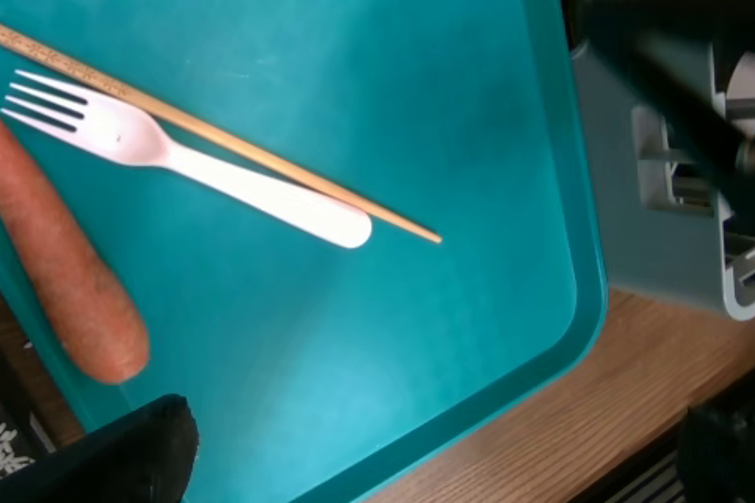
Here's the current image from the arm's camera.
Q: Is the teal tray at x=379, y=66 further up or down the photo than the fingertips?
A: In the photo, the teal tray at x=379, y=66 appears further up.
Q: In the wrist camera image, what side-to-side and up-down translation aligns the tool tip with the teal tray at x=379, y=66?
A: 0.031 metres left and 0.038 metres up in the gripper frame.
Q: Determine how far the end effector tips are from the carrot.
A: 0.176 metres, roughly.
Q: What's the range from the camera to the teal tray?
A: Looks like 0.266 metres.
